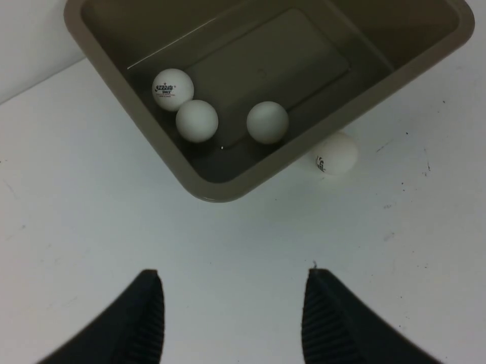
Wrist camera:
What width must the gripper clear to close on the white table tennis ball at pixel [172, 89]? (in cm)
3.9 cm
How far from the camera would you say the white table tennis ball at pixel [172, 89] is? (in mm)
426 mm
